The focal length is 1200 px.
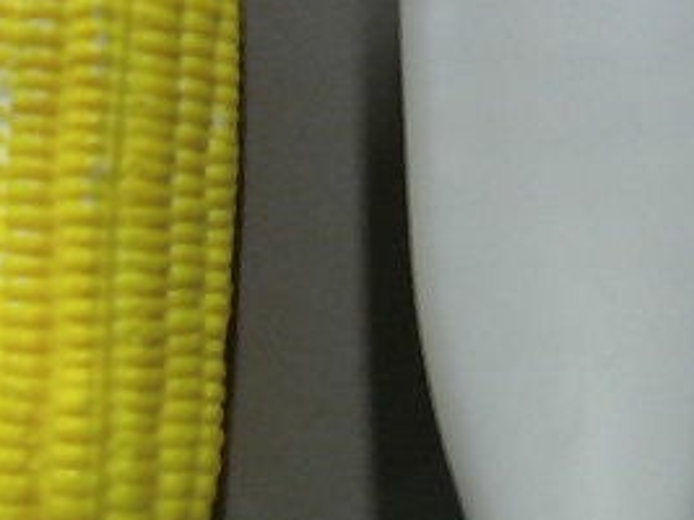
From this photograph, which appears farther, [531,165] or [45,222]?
[45,222]

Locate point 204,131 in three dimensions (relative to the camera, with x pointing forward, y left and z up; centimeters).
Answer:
(21.7, 2.5, 2.2)

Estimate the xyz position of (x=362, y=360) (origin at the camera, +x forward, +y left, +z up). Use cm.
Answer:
(23.7, -0.3, -2.0)

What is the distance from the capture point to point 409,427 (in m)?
0.234

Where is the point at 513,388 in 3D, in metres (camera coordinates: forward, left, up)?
(0.132, -0.018, -0.014)

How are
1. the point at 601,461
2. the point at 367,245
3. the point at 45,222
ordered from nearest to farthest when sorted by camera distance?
the point at 601,461, the point at 45,222, the point at 367,245

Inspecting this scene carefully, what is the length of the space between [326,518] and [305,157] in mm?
72

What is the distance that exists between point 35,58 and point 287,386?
78 millimetres

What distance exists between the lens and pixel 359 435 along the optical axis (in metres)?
0.236

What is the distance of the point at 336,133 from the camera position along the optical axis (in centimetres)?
23.9

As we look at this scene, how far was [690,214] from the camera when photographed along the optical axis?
13.2 cm

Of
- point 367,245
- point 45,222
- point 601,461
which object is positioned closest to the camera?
point 601,461

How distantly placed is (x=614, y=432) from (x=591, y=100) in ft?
0.120

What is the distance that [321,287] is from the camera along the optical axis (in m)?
0.239

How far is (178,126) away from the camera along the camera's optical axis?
0.213 m

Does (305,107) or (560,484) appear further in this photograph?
(305,107)

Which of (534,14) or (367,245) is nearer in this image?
(534,14)

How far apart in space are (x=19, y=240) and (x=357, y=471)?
0.258ft

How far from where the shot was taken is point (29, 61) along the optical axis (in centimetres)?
20.5

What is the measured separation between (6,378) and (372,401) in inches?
2.78

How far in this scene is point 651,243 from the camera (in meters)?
0.131

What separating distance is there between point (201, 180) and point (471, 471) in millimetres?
98

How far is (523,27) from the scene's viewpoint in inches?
5.27
